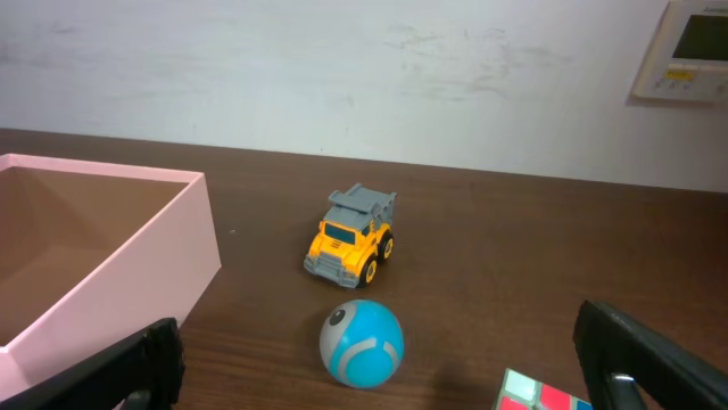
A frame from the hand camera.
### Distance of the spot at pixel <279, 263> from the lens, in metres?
0.380 metres

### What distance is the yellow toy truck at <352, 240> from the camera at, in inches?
13.2 inches

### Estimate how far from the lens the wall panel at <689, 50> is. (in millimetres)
483 millimetres

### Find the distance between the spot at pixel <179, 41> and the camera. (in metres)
0.565 metres

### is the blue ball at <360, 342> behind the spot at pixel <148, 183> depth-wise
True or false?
false

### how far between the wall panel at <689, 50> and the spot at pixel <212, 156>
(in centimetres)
69.9 centimetres

